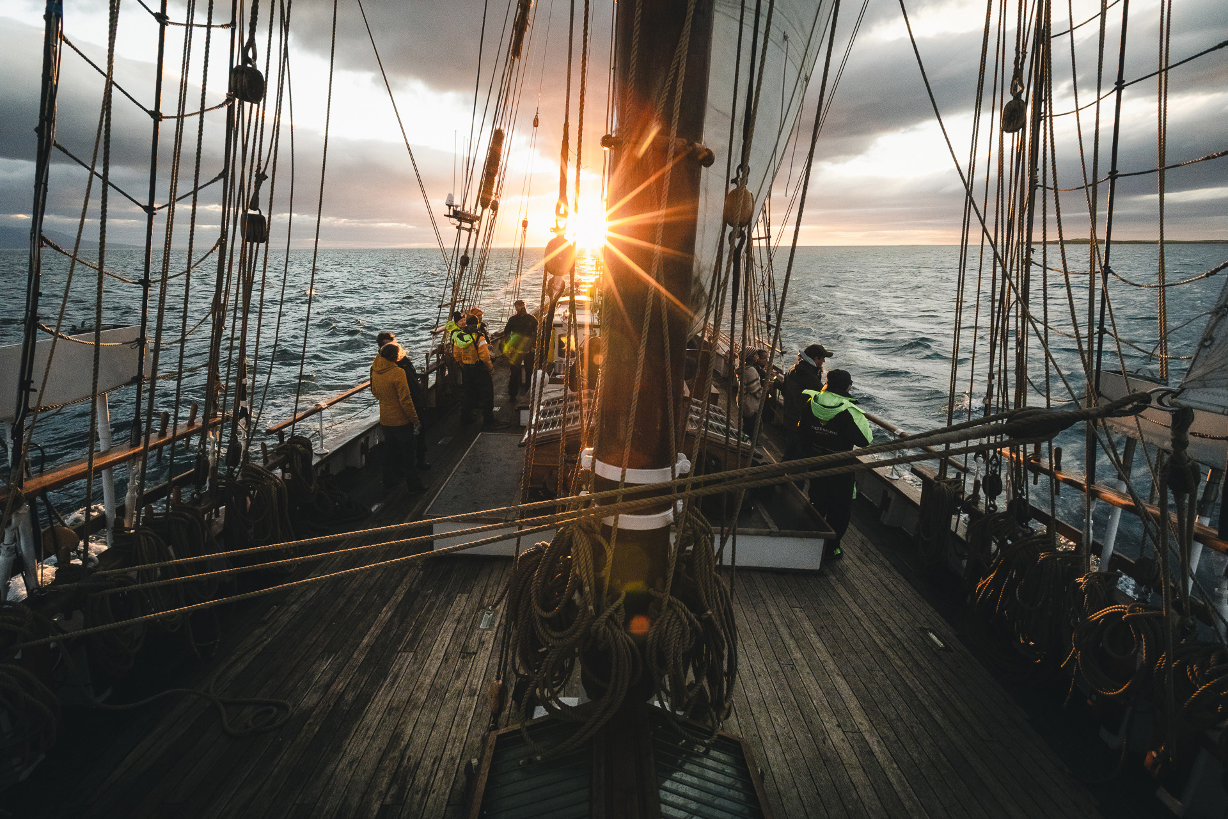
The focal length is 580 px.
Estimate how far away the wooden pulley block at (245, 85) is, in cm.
365.8
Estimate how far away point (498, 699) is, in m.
2.574
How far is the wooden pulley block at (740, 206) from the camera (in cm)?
200.2
